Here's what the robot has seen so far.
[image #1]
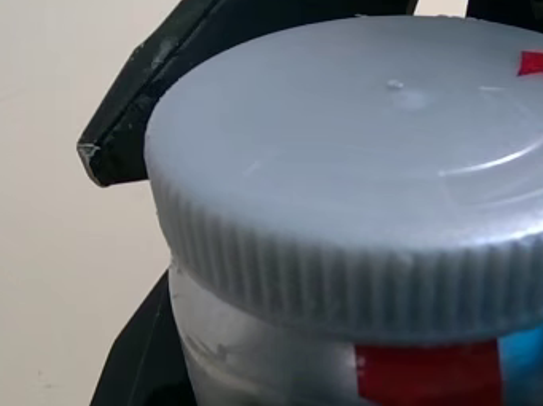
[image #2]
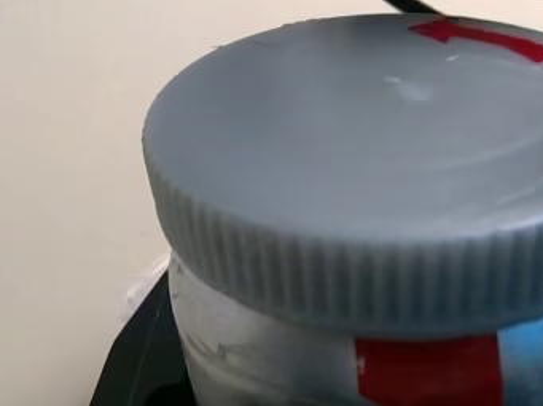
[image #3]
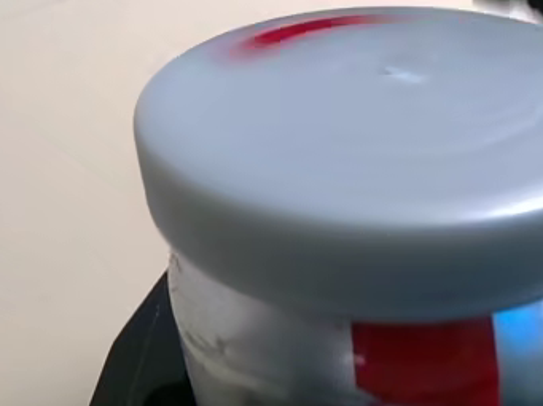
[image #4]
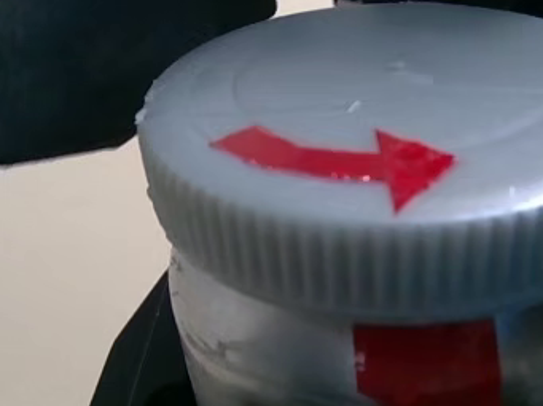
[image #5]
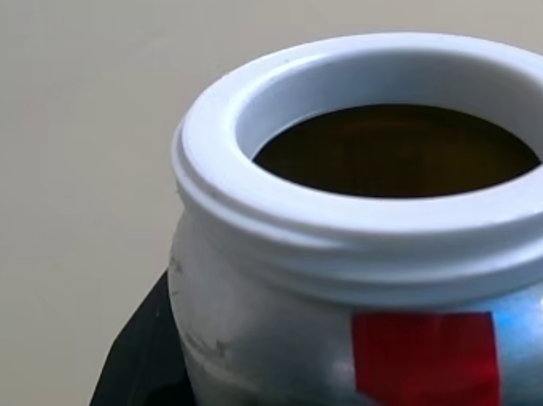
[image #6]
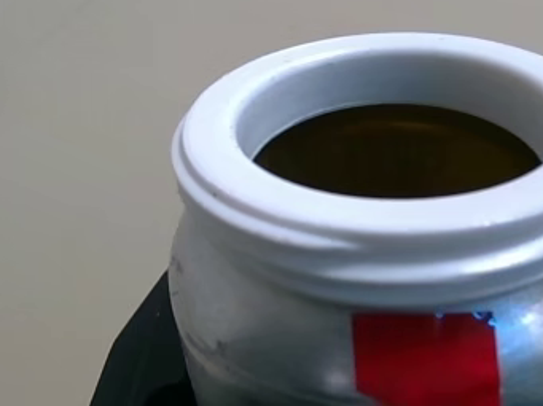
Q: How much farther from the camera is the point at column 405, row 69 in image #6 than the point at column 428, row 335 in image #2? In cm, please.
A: 3.5cm.
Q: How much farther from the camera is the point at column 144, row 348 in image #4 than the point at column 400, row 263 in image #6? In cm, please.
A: 2.3cm.
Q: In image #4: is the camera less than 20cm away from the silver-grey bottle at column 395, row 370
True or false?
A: True.
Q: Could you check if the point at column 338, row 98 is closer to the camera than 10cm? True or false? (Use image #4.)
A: True.
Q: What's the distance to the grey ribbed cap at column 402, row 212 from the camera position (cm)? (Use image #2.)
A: 5.9cm.
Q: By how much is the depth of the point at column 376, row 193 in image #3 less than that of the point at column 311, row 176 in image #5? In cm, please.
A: 3.9cm.
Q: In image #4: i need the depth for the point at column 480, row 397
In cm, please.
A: 6.3cm.
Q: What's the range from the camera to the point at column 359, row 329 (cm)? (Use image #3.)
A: 6.8cm.
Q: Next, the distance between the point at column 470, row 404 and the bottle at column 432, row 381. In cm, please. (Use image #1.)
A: 0.5cm.
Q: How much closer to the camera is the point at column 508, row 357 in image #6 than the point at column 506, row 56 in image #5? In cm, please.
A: 2.2cm.
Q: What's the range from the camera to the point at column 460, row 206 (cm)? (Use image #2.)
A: 5.9cm.
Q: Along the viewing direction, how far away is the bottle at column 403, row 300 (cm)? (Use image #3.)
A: 6.4cm.
